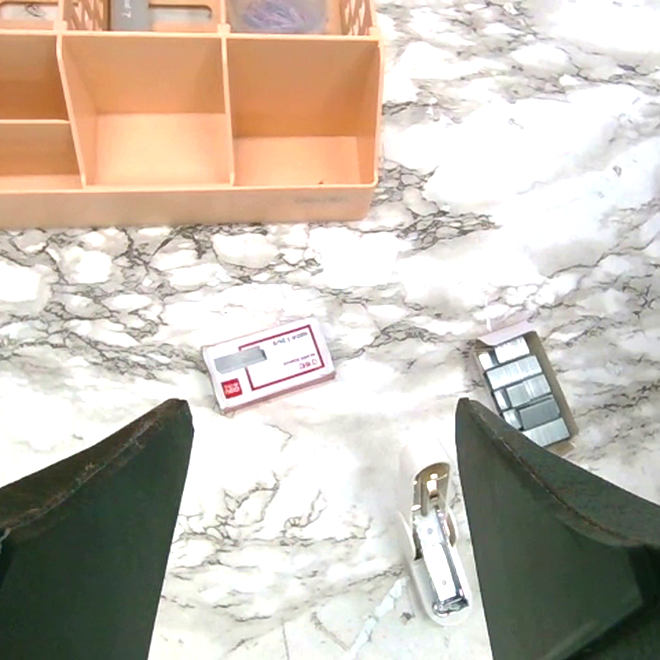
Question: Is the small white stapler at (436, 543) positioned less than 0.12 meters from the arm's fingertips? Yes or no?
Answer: no

